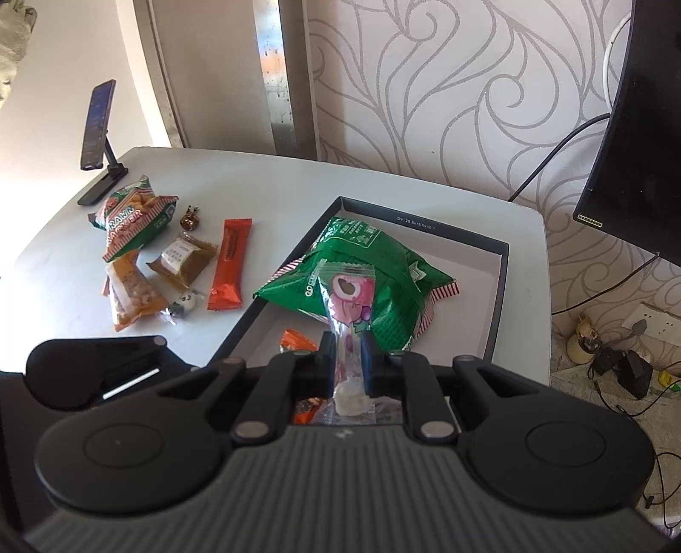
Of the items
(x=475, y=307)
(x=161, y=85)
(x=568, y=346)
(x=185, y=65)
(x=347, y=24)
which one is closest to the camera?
(x=475, y=307)

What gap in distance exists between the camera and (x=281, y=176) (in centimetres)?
42.2

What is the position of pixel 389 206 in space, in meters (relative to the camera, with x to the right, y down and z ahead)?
(0.052, -0.064, 0.364)

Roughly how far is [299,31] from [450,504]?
0.538m

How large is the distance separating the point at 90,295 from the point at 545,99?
64.2cm

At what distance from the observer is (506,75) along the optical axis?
33.6 cm

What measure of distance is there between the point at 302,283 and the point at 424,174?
0.383 metres

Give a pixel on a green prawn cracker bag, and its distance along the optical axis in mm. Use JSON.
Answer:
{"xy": [131, 217], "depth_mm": 299}

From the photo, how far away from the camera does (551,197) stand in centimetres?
42.4

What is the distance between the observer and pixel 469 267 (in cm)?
28.5

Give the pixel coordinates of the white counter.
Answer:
(64,263)

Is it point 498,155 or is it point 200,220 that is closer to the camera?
point 200,220

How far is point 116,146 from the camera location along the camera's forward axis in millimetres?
663

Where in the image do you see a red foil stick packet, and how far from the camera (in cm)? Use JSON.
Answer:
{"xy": [230, 263], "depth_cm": 29.7}

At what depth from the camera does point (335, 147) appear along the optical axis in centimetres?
55.6

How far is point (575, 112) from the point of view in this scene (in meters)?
0.317

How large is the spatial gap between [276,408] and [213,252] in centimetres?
27.8

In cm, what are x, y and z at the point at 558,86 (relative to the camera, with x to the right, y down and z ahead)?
(29.0, -23.7, 30.7)

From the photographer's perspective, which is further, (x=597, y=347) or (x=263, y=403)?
(x=597, y=347)

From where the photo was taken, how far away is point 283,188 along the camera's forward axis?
15.76 inches

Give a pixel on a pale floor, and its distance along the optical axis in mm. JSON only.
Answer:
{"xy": [576, 386], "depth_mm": 517}

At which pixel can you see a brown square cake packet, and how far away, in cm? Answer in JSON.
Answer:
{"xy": [184, 259], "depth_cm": 28.4}
